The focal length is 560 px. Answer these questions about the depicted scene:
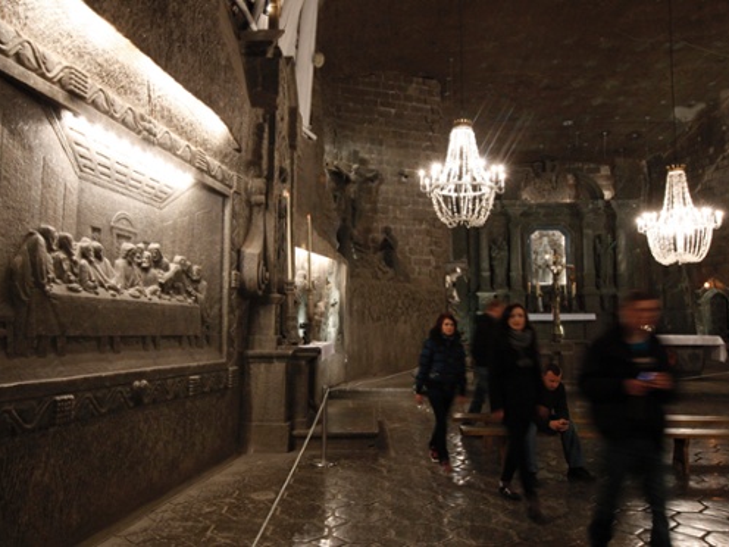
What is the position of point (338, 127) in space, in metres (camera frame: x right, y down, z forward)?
(-0.58, -3.27, 12.62)

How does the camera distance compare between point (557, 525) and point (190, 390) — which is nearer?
point (557, 525)

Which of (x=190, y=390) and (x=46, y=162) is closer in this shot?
(x=46, y=162)

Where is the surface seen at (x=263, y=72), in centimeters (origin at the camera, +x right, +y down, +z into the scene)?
(-106, -210, 586)

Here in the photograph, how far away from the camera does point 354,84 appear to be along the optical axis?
12.9 meters

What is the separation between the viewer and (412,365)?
42.2 ft

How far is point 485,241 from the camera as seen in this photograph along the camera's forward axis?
66.2ft

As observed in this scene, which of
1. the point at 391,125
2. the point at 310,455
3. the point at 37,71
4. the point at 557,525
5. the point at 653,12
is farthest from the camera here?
the point at 391,125

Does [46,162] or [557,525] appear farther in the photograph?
[557,525]

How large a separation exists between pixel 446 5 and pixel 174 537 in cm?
1027

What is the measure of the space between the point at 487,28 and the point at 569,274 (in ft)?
33.3

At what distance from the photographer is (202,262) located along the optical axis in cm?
475

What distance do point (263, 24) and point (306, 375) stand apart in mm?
4022

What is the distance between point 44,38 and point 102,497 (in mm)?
2614

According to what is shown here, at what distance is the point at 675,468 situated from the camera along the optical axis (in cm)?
498

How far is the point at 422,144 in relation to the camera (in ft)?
44.4

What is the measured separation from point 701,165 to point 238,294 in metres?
16.2

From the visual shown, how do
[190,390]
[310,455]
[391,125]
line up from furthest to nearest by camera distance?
[391,125] > [310,455] > [190,390]

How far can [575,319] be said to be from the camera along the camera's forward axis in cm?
1673

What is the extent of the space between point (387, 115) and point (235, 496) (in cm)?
1064

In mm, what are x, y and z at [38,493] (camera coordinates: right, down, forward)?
(-1656, 1117, 2792)

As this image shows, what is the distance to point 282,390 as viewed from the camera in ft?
18.0

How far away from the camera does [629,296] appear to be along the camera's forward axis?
293 cm
